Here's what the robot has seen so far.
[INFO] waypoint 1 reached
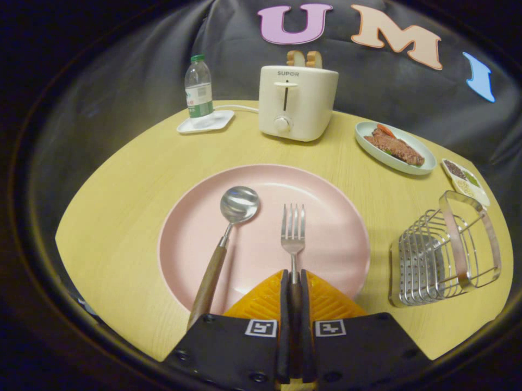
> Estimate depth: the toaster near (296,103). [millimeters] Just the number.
255
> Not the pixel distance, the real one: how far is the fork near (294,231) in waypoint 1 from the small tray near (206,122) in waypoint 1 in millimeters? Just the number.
374
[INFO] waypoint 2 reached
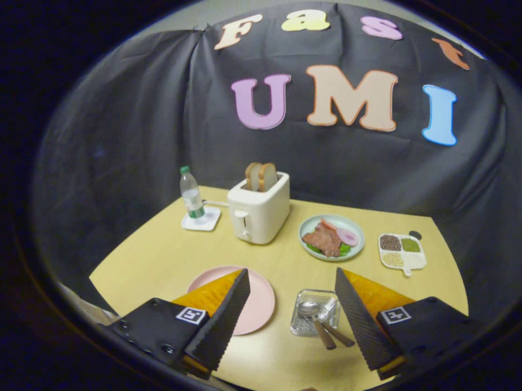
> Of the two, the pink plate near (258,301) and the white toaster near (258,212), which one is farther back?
white toaster
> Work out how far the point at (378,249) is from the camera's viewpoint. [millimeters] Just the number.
424
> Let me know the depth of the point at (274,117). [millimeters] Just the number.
684
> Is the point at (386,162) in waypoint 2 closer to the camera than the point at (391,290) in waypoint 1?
no
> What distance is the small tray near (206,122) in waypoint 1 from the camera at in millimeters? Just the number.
397
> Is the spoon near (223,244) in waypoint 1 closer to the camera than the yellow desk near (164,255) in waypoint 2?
yes
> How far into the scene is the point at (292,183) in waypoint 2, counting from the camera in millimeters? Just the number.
797
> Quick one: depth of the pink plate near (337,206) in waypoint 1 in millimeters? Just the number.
188
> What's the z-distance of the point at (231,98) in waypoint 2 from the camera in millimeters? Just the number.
716
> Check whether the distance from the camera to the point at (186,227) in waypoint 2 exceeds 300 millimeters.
yes
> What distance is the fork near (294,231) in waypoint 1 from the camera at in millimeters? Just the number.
182
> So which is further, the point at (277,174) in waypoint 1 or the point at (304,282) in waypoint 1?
point at (277,174) in waypoint 1
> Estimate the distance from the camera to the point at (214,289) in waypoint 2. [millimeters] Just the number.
106
